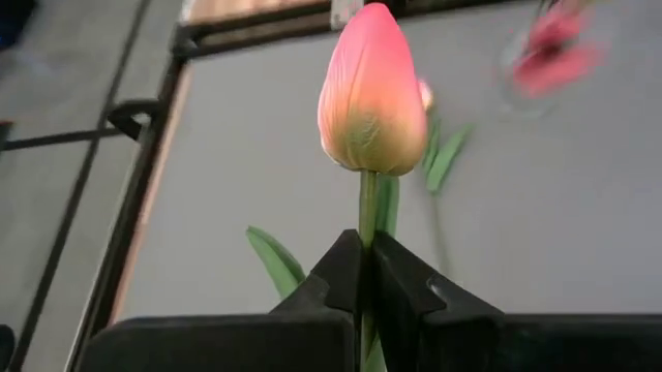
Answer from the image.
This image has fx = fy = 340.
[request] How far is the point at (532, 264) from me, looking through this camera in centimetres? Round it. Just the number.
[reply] 33
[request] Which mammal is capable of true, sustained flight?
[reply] The bat is the only mammal capable of true, sustained flight.
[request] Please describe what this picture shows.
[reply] A black gripper holds a pink tulip, which appears to be artificial, upright by its stem above a grey surface, with another tulip lying behind it and a blurred pink flower in the background.
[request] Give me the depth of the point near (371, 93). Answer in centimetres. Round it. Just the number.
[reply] 9
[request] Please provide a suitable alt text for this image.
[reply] A pink tulip is held by its green stem between the dark jaws of a gripper.
